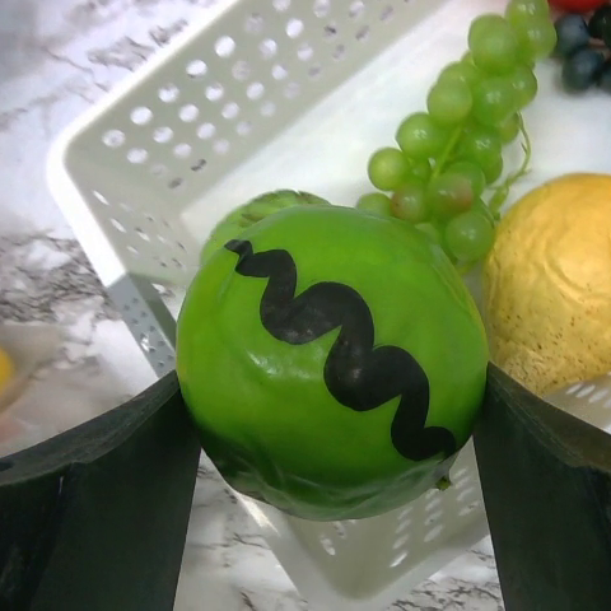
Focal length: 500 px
- Swinging the camera to the right, is the bumpy yellow lemon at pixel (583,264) lost from view later or earlier than the middle of the current shot?
= later
- A gripper starting at the camera moves straight at a fixed speed. Which of the round green fruit at pixel (331,353) or the bumpy yellow lemon takes less time to reach?
= the round green fruit
- From this camera angle, which side of the black squiggle should you avoid searching to find the bumpy yellow lemon: right or left?
= left
- If a robot cleared objects in order of distance from the camera, farthest first, would the bumpy yellow lemon be cleared before the round green fruit at pixel (331,353)?
= yes
